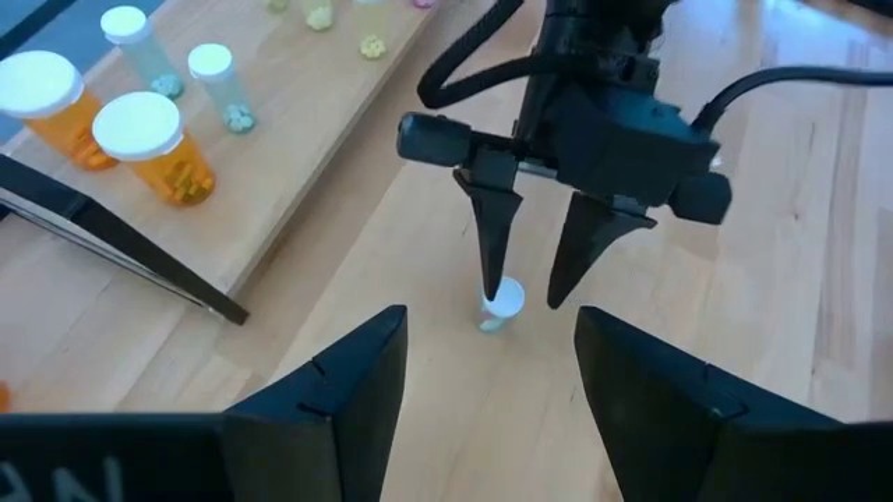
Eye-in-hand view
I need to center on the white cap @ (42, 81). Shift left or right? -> Going by the photo, left.
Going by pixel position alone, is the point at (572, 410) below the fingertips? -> Yes.
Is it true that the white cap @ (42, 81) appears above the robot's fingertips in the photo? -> Yes.
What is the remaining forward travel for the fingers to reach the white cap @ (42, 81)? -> About 18.0cm.
